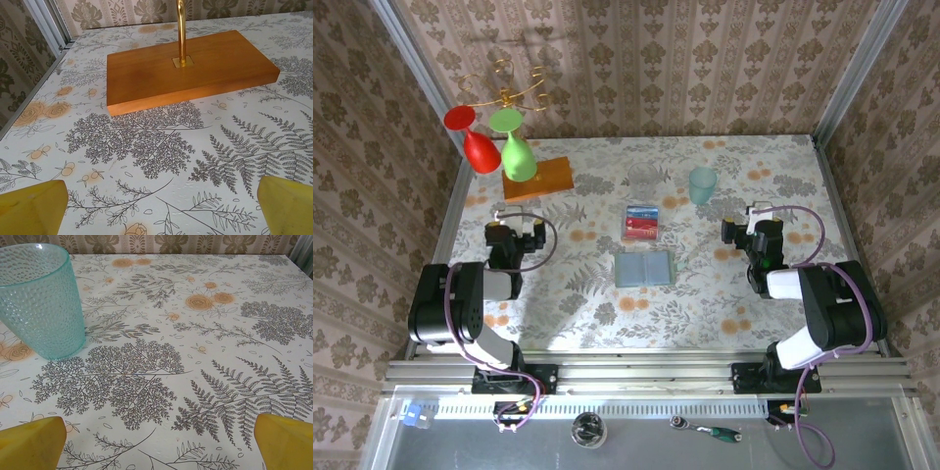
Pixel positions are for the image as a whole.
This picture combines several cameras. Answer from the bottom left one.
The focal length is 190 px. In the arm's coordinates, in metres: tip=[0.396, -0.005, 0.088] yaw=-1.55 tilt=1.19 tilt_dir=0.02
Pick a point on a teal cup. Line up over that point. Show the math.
Teal cup: pixel (39, 299)
Spot straight below the gripper: (159, 462)
Error right in the image ~ -0.090 m
Error up in the image ~ 0.092 m
Image right, in the arm's axes = (cos(yaw), sin(yaw)) = (cos(-1.55), sin(-1.55)) = (0.021, -1.000)
Image up, in the arm's axes = (-sin(yaw), cos(yaw)) = (1.000, 0.021)
Move = error right * image right + error up * image up = -0.090 * (0.021, -1.000) + 0.092 * (1.000, 0.021) = (0.090, 0.092) m
Goal = tip + move = (0.396, -0.005) + (0.090, 0.092) = (0.486, 0.087) m
Length of the move = sqrt(0.090**2 + 0.092**2) = 0.129 m
Lined up already (within 0.02 m)? 0.129 >= 0.02, so no
